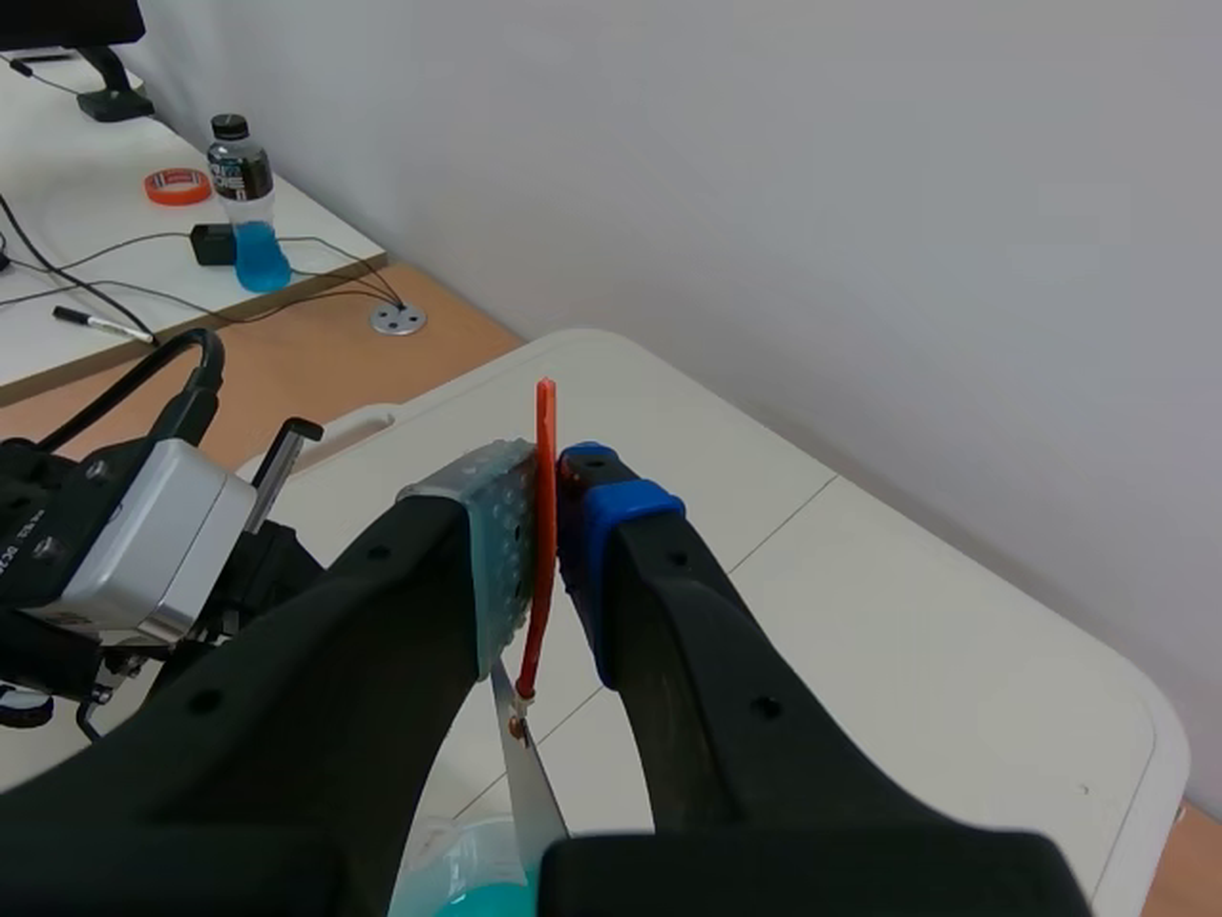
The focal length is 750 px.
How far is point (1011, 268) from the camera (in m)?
0.552
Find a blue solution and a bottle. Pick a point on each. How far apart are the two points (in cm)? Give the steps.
Blue solution: at (264, 272), depth: about 99.8 cm
Bottle: at (239, 163), depth: about 88.0 cm
Offset in the image plane: about 10.5 cm
Depth offset = 99.8 - 88.0 = 11.8 cm
Distance = sqrt(offset in the image plane^2 + depth offset^2) = sqrt(10.5^2 + 11.8^2) = 15.8 cm
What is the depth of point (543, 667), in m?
0.440
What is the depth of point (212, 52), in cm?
120.3
